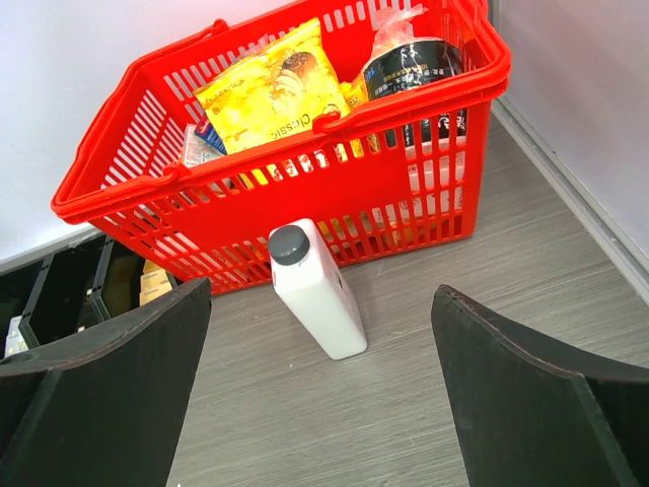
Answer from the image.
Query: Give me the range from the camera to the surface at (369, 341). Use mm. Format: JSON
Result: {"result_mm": 450}
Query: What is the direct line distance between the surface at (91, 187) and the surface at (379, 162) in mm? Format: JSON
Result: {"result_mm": 312}
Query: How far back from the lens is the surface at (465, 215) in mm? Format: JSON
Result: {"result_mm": 446}
